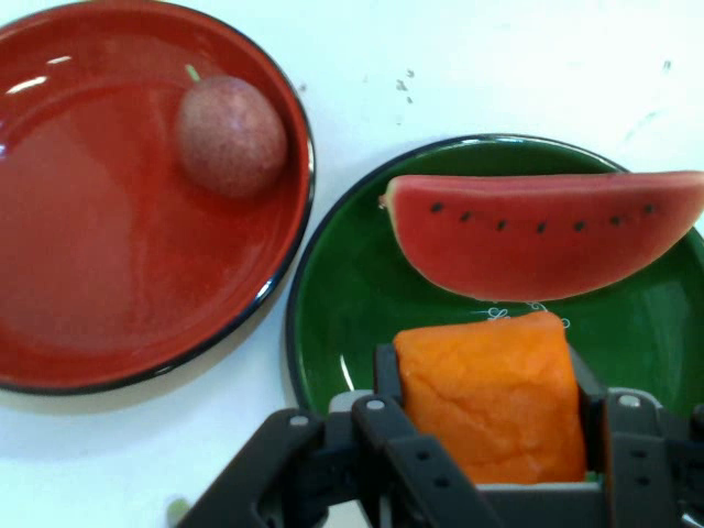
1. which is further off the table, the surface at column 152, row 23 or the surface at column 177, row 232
The surface at column 152, row 23
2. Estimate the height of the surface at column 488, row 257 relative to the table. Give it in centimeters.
4.6 centimetres
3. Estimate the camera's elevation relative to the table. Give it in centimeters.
34.8 centimetres
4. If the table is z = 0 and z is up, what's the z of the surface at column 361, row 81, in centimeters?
0.0 centimetres
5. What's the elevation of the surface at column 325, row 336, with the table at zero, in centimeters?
1.6 centimetres
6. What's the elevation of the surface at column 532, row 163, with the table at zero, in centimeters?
2.8 centimetres
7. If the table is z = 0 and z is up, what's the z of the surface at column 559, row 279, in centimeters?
2.8 centimetres
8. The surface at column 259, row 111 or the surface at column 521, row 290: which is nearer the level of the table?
The surface at column 521, row 290
